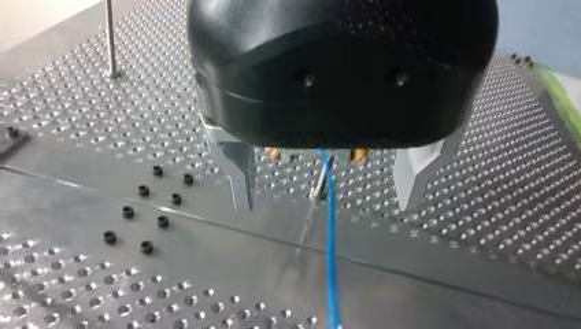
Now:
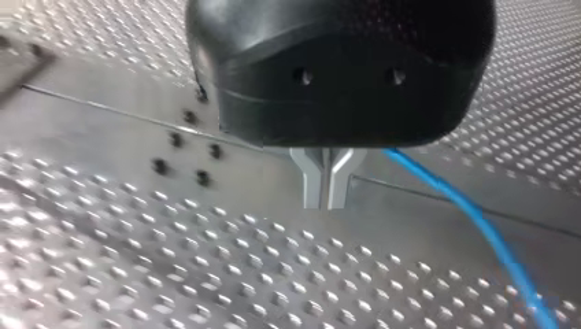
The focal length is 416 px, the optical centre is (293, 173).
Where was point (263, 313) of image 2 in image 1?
out of view
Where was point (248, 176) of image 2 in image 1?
[191, 245]
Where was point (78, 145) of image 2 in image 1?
[40, 219]
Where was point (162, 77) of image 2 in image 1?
[125, 154]
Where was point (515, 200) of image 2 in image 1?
[438, 265]
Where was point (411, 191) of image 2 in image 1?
[341, 257]
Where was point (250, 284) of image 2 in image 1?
out of view
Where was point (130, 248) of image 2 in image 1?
[74, 315]
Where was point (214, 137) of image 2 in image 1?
[165, 209]
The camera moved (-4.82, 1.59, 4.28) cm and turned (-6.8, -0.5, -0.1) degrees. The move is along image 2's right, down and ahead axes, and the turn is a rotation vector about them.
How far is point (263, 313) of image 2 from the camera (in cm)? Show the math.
Match in image 1: out of view, so can't triangulate
Depth ≈ 23.5 cm
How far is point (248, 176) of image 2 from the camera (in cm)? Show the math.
Match in image 1: (191, 245)
Lens distortion: small
With the camera's turn undone = (191, 245) rotated by (6.8, 0.5, 0.1) degrees = (196, 195)
Shift in x = 196 − 248 = -52 px
Pixels from centre = 196 − 293 = -97 px
Depth = (focal length × move right − pixels from centre × move ahead) / shift = (416 × (-4.82) − (-97) × 4.28) / (-52) = (-2005.12 − (-415.16)) / (-52) = -1589.96 / (-52) = 30.6 cm
